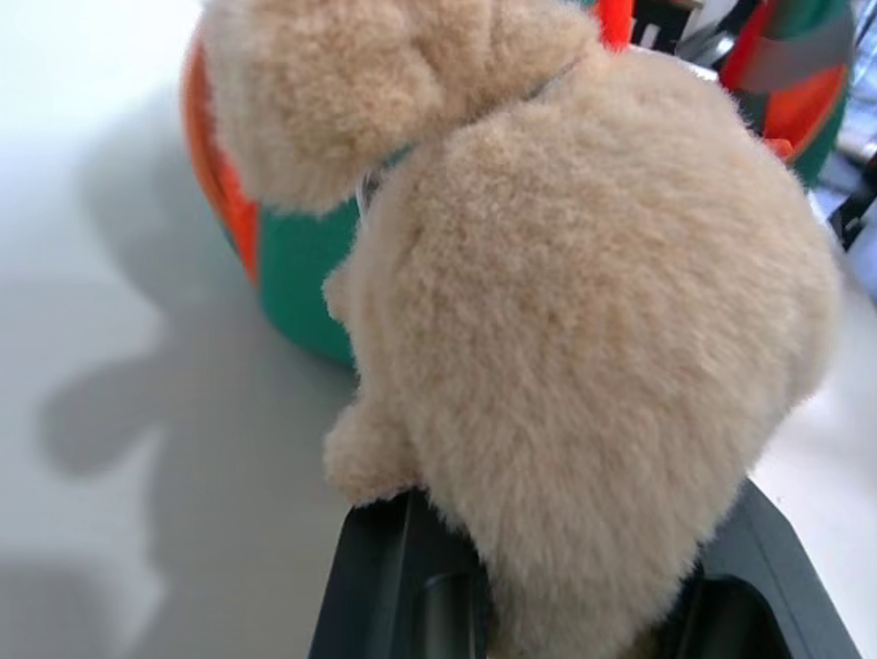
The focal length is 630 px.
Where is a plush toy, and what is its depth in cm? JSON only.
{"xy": [584, 291], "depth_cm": 5.9}
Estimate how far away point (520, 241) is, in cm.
6.2
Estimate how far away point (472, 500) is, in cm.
6.2
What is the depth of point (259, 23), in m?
0.064
